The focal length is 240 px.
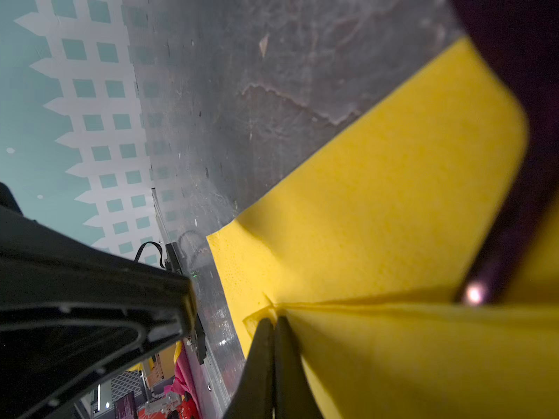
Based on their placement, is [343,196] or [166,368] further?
[166,368]

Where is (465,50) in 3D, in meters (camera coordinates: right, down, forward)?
(0.026, -0.021, 0.033)

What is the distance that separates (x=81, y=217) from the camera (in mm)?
524

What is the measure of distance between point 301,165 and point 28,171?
62.1 centimetres

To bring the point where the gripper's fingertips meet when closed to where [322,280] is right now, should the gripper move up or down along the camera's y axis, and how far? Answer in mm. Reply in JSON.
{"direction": "up", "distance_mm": 27}

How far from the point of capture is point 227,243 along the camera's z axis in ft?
0.430

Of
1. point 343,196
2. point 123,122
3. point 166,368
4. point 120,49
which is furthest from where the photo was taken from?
point 166,368

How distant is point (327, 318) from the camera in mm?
72

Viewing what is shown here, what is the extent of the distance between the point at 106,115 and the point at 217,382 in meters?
0.504

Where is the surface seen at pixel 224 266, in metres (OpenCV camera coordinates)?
(-0.033, 0.032, 0.142)

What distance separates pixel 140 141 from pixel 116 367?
553 mm

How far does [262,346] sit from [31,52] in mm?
588

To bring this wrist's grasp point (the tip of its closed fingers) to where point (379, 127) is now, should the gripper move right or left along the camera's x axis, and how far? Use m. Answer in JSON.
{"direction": "right", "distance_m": 0.023}

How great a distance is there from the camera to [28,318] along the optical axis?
0.061 m

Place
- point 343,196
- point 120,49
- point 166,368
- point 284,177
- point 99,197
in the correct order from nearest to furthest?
point 343,196 → point 284,177 → point 120,49 → point 99,197 → point 166,368

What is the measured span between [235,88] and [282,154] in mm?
39

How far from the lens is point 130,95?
475 mm

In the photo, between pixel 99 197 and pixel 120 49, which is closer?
pixel 120 49

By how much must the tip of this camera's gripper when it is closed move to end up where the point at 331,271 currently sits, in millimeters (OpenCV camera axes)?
(18, -31, -29)

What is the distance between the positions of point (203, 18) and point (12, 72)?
20.12 inches

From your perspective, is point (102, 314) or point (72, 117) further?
point (72, 117)

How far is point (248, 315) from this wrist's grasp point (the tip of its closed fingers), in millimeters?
32

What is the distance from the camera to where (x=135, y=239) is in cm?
61.5

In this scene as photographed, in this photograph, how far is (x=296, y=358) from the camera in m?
0.073

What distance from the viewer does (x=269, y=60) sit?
0.071m

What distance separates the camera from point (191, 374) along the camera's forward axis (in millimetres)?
554

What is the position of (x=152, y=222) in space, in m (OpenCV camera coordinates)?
(-0.340, 0.032, 0.618)
